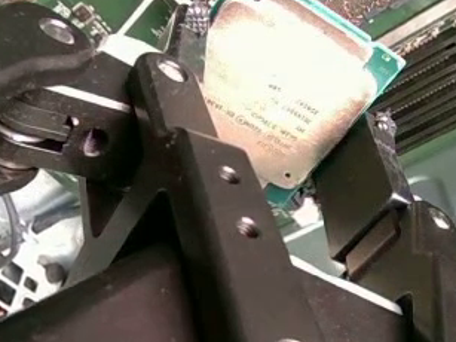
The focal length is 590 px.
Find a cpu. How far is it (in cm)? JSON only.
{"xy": [285, 82], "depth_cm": 14.2}
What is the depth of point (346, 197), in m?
0.145
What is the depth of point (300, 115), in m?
0.147
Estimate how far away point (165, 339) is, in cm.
7.1
